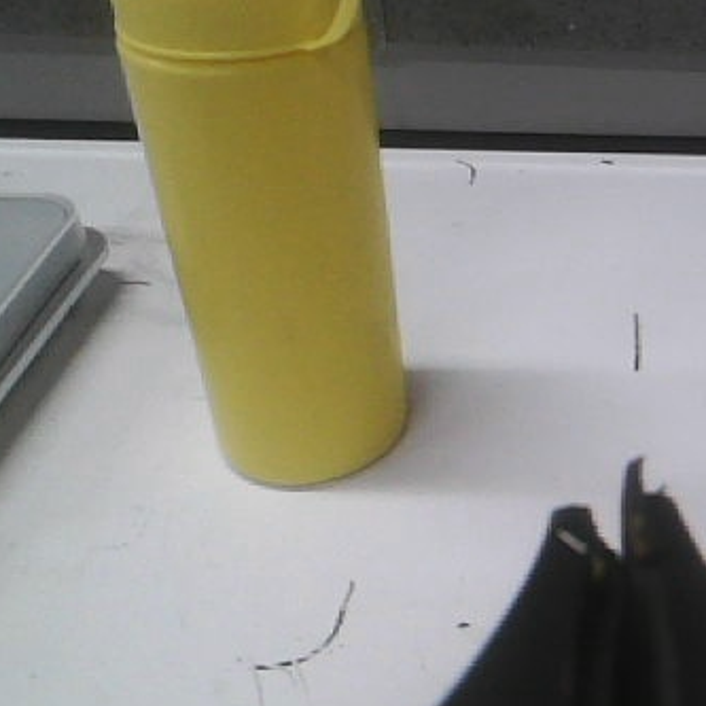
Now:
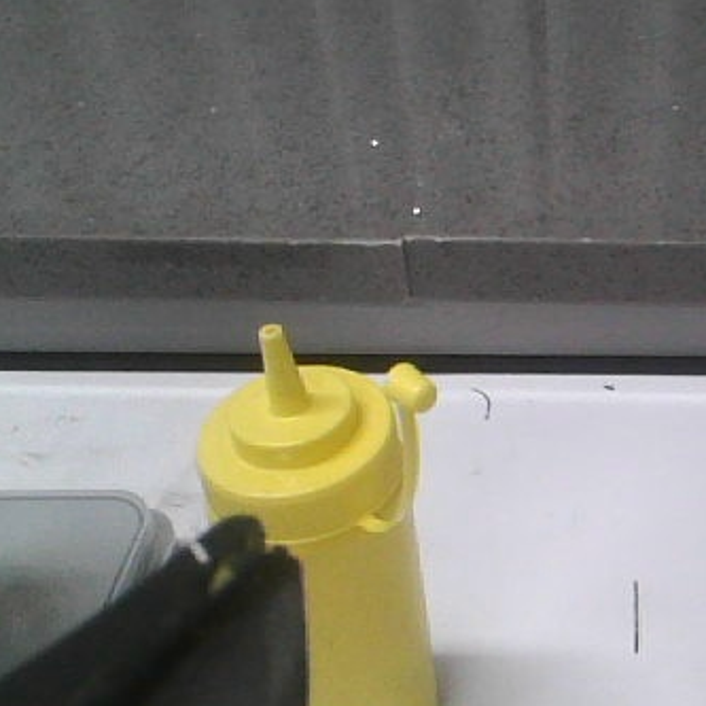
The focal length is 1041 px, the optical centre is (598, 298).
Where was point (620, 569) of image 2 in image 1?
[618, 304]
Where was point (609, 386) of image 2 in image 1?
[607, 161]
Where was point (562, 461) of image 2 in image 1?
[555, 216]
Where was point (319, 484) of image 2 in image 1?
out of view
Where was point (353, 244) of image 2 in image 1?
out of view
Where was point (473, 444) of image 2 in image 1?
[455, 201]
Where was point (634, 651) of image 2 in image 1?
[635, 369]
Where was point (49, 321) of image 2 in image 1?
out of view
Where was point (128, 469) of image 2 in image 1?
hidden
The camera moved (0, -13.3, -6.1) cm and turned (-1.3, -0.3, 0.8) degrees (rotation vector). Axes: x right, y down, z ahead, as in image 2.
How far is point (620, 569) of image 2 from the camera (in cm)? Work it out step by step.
Match in image 1: (618, 304)
Lens distortion: small
With the camera's turn undone = (618, 304) rotated by (1.3, 0.3, -0.8) degrees = (623, 280)
Disparity in y = 280 - 569 = -289 px
Pixels from centre = 280 - 298 = -18 px
Depth = (focal length · move down - pixels from centre · move ahead) / disparity = (1041 · (-13.3) - (-18) · (-6.1)) / (-289) = (-13845.3 - 109.8) / (-289) = -13955.1 / (-289) = 48.3 cm
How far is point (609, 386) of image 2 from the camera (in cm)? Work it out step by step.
Match in image 1: (607, 161)
Lens distortion: small
With the camera's turn undone = (607, 161) rotated by (1.3, 0.3, -0.8) degrees = (610, 137)
Disparity in y = 137 - 386 = -249 px
Pixels from centre = 137 - 298 = -161 px
Depth = (focal length · move down - pixels from centre · move ahead) / disparity = (1041 · (-13.3) - (-161) · (-6.1)) / (-249) = (-13845.3 - 982.1) / (-249) = -14827.4 / (-249) = 59.5 cm
